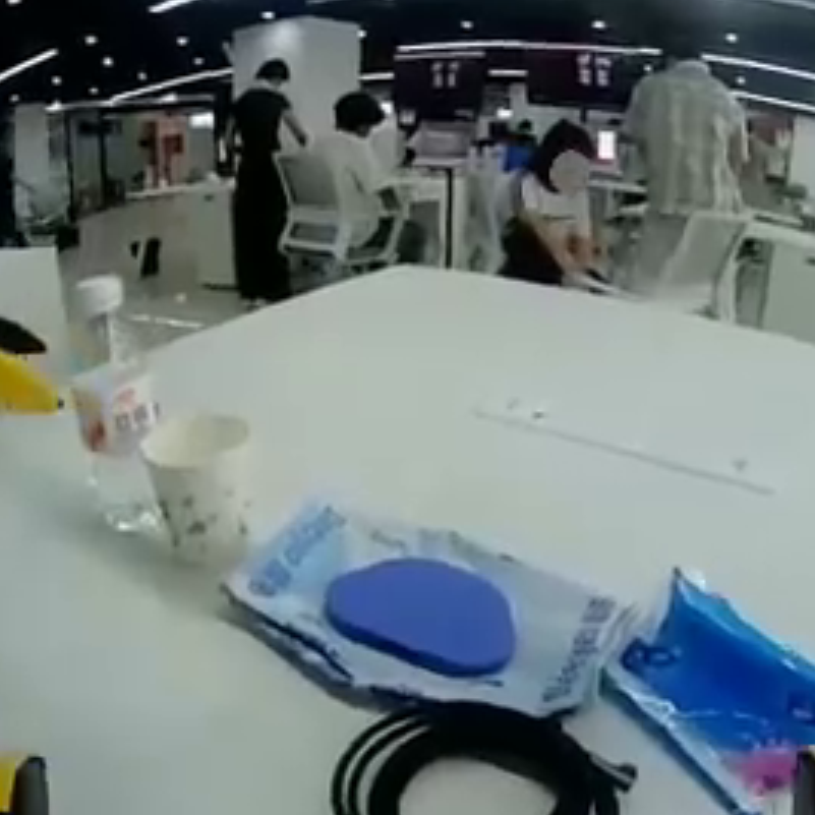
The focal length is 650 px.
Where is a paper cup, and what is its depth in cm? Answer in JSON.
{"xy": [206, 486], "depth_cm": 36.8}
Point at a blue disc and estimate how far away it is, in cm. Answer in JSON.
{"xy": [416, 608], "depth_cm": 35.5}
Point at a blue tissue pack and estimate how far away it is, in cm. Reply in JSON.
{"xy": [572, 630], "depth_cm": 33.4}
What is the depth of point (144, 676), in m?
0.32
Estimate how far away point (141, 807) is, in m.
0.24
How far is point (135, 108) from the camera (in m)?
4.74
